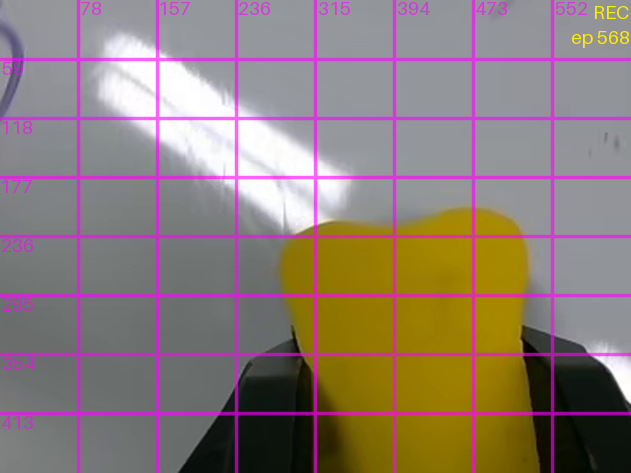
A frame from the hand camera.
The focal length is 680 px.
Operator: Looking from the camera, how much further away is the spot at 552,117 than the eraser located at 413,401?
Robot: 3 cm.
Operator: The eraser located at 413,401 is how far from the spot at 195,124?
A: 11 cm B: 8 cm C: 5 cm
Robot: B
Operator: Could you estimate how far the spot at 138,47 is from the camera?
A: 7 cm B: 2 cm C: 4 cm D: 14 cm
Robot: D
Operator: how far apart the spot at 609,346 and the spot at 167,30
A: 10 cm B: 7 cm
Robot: A
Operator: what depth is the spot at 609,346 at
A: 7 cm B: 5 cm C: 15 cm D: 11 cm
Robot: D
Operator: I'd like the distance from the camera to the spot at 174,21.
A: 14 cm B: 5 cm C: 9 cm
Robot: A
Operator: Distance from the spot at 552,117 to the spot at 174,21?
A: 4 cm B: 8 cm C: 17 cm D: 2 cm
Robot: B
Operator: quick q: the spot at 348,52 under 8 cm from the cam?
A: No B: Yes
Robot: A
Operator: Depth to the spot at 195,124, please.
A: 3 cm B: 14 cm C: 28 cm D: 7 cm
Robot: B
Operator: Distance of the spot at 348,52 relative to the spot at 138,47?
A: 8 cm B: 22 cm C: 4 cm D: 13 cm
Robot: C
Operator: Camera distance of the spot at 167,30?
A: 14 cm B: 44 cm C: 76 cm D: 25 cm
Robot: A
